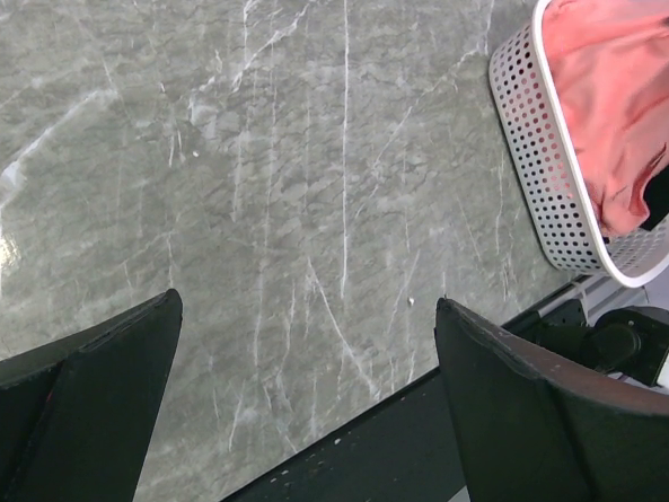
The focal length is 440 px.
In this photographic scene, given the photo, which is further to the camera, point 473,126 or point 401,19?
point 473,126

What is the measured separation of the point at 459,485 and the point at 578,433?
1.441 feet

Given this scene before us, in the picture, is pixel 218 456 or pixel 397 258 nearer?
pixel 218 456

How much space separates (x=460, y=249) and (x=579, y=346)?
161mm

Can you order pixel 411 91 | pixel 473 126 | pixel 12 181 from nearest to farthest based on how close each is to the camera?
pixel 12 181
pixel 411 91
pixel 473 126

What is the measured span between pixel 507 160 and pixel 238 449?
45.0cm

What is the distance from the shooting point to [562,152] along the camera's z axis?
1.576ft

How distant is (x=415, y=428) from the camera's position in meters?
0.42

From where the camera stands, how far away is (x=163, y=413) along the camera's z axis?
30.7cm

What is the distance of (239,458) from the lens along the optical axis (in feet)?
1.09

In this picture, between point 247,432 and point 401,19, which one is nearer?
point 247,432

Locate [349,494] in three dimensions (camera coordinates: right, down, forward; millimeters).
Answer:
(12, 209, 375)

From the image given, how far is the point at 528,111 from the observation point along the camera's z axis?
19.75 inches

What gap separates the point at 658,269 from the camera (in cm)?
55.2

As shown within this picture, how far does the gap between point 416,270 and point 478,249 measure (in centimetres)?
10.0

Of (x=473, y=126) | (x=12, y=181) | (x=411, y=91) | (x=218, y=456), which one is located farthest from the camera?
(x=473, y=126)

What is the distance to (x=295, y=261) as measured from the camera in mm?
378

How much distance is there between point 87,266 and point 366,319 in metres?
0.23

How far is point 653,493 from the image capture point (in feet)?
0.18

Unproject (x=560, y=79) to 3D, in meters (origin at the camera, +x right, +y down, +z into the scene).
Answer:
(0.261, -0.198, 0.513)

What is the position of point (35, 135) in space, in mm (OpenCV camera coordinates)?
(-198, -76, 285)

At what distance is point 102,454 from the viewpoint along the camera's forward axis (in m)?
0.10

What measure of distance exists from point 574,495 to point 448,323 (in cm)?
6.9
